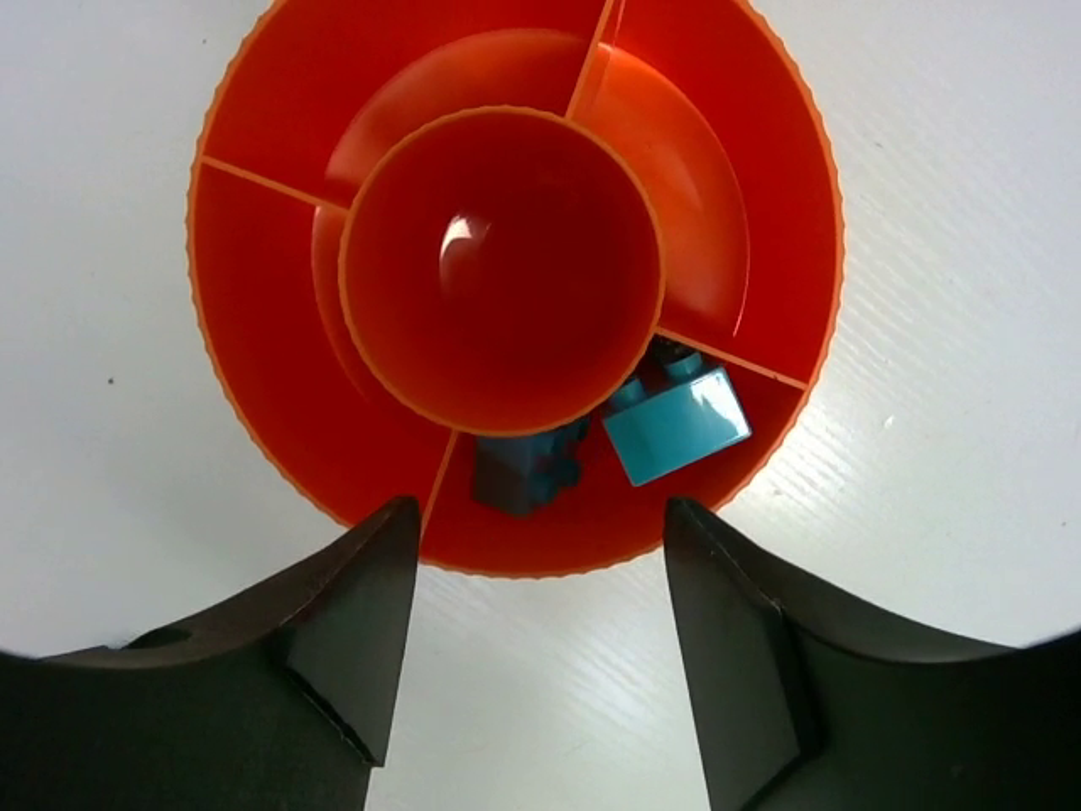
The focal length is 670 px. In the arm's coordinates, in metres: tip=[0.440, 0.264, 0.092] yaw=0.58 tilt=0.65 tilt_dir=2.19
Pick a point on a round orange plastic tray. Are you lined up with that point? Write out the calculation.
Round orange plastic tray: at (456, 206)
Where the gripper would land, going straight down: (544, 465)
Gap right in the image ≈ -0.022 m
Gap up in the image ≈ 0.068 m
Image right, in the arm's axes = (cos(yaw), sin(yaw)) = (cos(0.58), sin(0.58)) = (0.836, 0.548)
Image up, in the arm's axes = (-sin(yaw), cos(yaw)) = (-0.548, 0.836)
Move = gap right · image right + gap up · image up = -0.022 · (0.836, 0.548) + 0.068 · (-0.548, 0.836) = (-0.056, 0.045) m
Target = tip + move = (0.440, 0.264) + (-0.056, 0.045) = (0.384, 0.309) m
Distance to move = √((-0.056)² + 0.045²) = 0.072 m
Lined up (within 0.02 m)? 0.072 ≥ 0.02, so no
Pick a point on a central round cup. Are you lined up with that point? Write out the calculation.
Central round cup: at (494, 330)
Where the gripper would land, going straight down: (544, 465)
Gap right in the image ≈ -0.015 m
Gap up in the image ≈ 0.036 m
Image right, in the arm's axes = (cos(yaw), sin(yaw)) = (cos(0.58), sin(0.58)) = (0.836, 0.548)
Image up, in the arm's axes = (-sin(yaw), cos(yaw)) = (-0.548, 0.836)
Move = gap right · image right + gap up · image up = -0.015 · (0.836, 0.548) + 0.036 · (-0.548, 0.836) = (-0.032, 0.022) m
Target = tip + move = (0.440, 0.264) + (-0.032, 0.022) = (0.408, 0.286) m
Distance to move = √((-0.032)² + 0.022²) = 0.039 m
Lined up (within 0.02 m)? 0.039 ≥ 0.02, so no
